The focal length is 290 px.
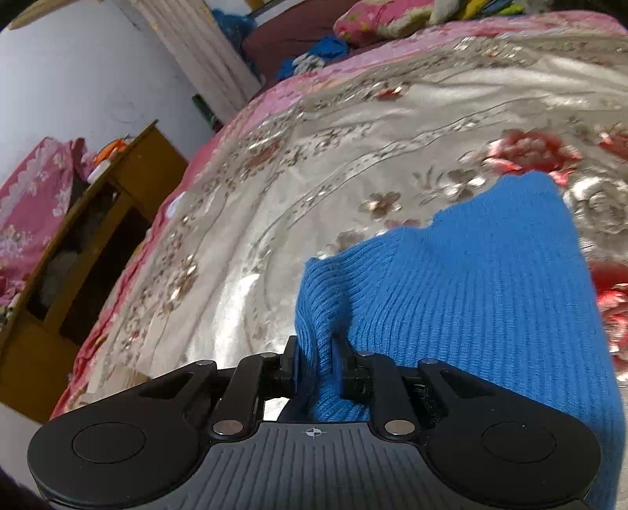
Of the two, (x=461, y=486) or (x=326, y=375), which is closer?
(x=461, y=486)

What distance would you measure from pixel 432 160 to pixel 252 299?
233 millimetres

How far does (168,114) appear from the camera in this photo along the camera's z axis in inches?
66.39

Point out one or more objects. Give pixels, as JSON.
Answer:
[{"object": "ribbed blue knit", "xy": [471, 283]}]

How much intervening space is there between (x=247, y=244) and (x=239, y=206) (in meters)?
0.13

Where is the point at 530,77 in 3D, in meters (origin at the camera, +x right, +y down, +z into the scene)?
(0.308, -0.276, 0.261)

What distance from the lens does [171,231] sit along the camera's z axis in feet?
1.84

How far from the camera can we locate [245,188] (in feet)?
1.54

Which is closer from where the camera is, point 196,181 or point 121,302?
point 121,302

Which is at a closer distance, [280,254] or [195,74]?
[280,254]

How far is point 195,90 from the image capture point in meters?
1.85

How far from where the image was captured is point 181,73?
172.0 centimetres

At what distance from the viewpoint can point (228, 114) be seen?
5.964ft

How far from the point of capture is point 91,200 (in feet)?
2.89

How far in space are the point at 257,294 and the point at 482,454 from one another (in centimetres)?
24.7

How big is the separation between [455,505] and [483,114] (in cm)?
38.0

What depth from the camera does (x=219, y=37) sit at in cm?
145.3

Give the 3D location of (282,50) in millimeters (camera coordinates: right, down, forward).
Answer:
(-214, -1456, 1527)
